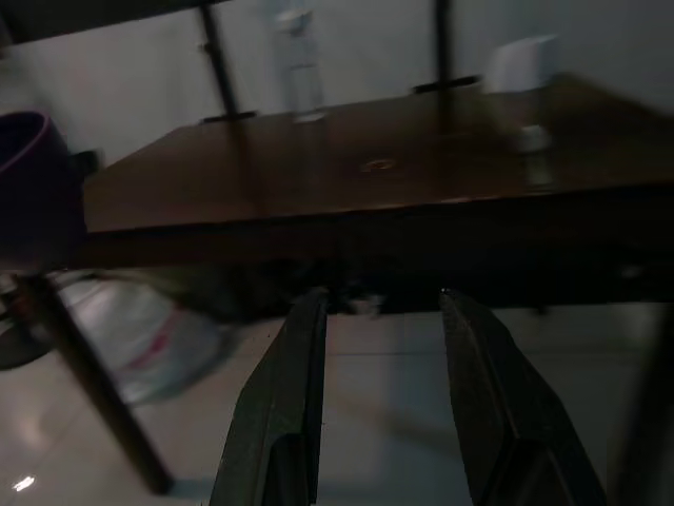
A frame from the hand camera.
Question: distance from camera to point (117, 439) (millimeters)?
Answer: Roughly 907 millimeters from the viewpoint.

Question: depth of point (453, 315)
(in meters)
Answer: Approximately 0.10 meters.

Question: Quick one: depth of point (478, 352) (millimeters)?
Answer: Point (478, 352) sits about 82 millimeters away.

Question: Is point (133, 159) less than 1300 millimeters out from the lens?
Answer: yes

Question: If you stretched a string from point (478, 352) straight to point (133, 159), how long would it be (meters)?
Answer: Roughly 0.94 meters.

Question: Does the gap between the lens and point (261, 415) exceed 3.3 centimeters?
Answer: yes

